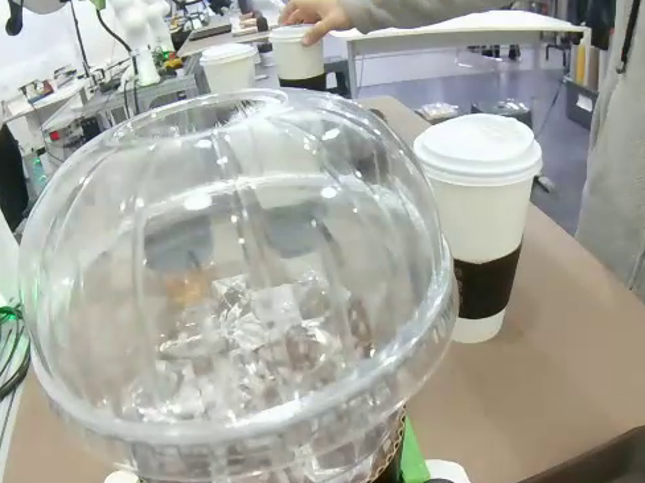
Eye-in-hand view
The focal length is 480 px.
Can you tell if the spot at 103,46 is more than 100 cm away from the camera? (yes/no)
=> yes
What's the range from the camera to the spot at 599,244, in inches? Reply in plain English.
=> The camera sees the spot at 599,244 at a depth of 19.8 in.
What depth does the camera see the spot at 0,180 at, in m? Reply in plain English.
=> The spot at 0,180 is at a depth of 2.766 m.
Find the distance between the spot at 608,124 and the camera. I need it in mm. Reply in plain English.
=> The range from the camera to the spot at 608,124 is 463 mm.
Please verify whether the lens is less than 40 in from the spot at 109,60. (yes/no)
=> no
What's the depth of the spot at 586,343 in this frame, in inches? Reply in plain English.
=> Looking through the camera, the spot at 586,343 is about 13.8 in away.
